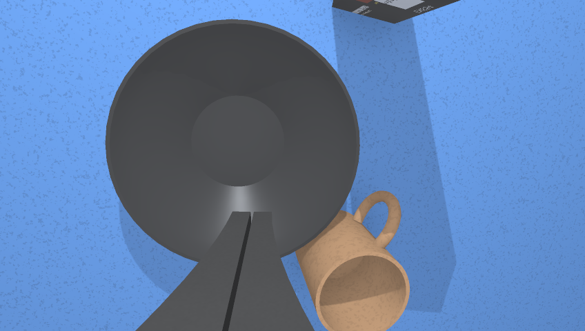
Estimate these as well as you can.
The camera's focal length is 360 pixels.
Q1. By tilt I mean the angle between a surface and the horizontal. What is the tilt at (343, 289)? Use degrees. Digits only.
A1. 90

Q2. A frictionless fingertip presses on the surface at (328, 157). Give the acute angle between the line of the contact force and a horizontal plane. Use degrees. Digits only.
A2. 46

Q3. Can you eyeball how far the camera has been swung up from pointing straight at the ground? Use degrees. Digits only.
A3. 16

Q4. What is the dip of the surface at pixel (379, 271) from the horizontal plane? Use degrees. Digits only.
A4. 90

